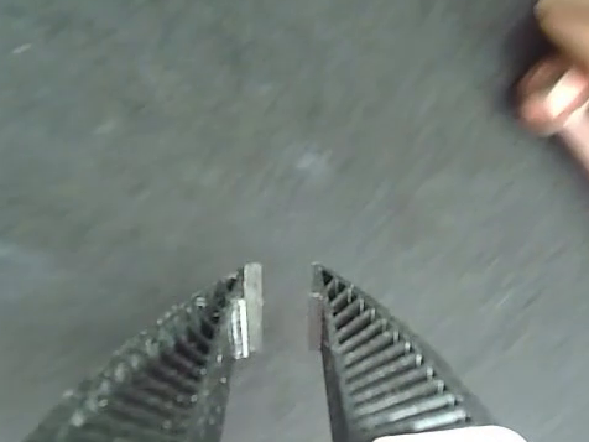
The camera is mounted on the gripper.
Along the camera's viewing axis, point 67,270 is 14.1 cm out.
The actual distance between point 177,114 and point 494,207 is close to 8.2 cm.
The distance of point 136,107 from point 31,370 is about 7.8 cm.
From the viewpoint of this photo, point 55,284 is 14.2 cm away.
The estimated distance from point 67,270 to point 501,253 is 11.1 cm.
In this image, the depth of point 31,370 is roughly 15.2 cm.
The picture puts point 494,207 at a depth of 14.3 cm.
Seen from the camera, point 177,114 lies at a depth of 12.6 cm.
